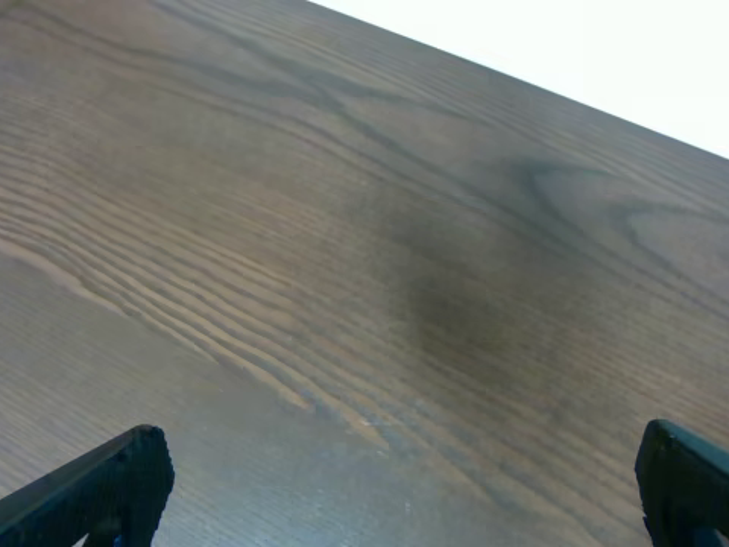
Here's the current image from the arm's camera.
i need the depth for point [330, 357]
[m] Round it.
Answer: 0.36 m
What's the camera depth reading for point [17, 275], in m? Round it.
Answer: 0.39 m
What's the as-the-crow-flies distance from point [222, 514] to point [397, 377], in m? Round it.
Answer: 0.14 m
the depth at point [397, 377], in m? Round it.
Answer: 0.35 m
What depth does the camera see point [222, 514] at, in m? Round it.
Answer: 0.32 m
